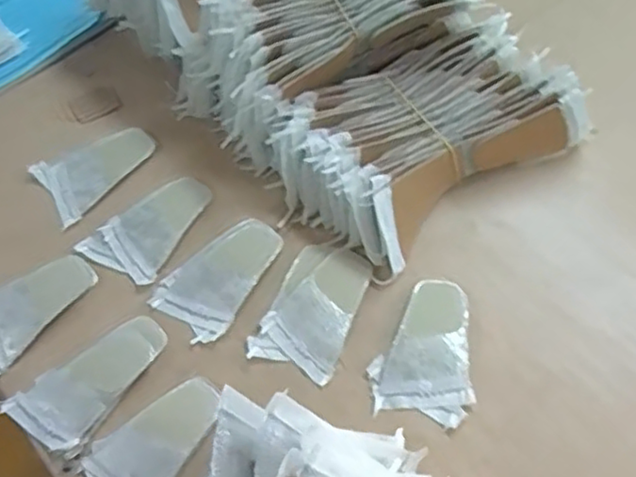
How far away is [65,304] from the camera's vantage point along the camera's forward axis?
48.7 centimetres

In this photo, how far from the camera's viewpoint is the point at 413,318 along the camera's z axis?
45.5cm

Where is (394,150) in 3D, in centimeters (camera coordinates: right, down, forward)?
(5.6, -6.5, 49.2)

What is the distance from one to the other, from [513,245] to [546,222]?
0.034 metres

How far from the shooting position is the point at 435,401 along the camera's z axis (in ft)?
1.409

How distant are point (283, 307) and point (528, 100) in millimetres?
237

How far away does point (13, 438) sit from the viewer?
109.1 centimetres

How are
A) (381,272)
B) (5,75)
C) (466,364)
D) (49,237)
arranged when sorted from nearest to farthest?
(466,364) < (381,272) < (49,237) < (5,75)

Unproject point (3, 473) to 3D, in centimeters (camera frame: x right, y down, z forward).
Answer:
(-51.2, 38.3, 108.3)

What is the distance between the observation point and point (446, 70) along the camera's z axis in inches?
20.68

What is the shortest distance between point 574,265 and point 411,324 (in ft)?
0.439

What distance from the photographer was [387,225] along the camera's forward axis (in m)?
0.467

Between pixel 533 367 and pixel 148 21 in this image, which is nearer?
pixel 533 367

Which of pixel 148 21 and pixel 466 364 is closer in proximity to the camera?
pixel 466 364

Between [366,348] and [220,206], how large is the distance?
16.6 cm

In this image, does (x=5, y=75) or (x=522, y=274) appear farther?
(x=5, y=75)

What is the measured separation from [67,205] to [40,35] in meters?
0.199

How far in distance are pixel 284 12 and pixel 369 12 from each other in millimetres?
65

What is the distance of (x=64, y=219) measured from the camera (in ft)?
1.740

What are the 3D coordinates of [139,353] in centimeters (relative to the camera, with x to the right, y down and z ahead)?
(-12.2, 7.8, 45.4)

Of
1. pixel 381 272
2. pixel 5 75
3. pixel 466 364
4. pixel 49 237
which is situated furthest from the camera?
pixel 5 75

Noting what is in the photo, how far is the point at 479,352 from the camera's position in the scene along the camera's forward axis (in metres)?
0.444

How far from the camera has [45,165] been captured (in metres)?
0.554
